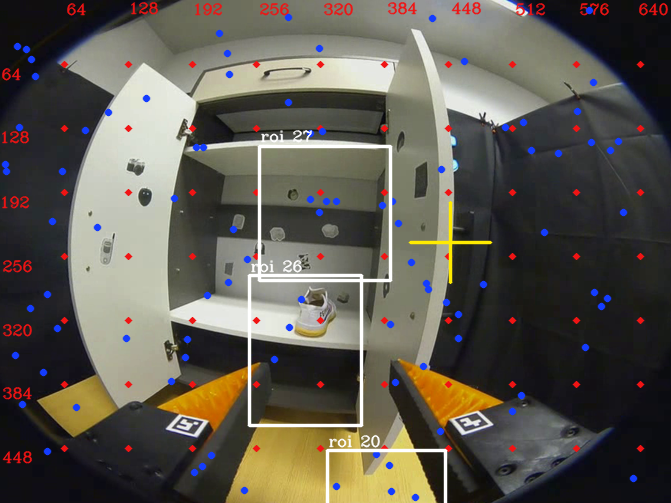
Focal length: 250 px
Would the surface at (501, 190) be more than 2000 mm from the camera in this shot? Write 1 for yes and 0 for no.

0

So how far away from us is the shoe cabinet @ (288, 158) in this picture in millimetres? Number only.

558

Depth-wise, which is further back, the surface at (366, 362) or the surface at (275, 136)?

surface at (275, 136)

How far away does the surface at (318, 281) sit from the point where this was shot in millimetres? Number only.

743

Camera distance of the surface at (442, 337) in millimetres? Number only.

1037

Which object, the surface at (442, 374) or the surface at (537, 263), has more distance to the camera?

surface at (442, 374)

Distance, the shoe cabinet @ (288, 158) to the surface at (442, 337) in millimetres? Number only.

1076

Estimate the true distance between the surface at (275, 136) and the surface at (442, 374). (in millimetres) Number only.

1424

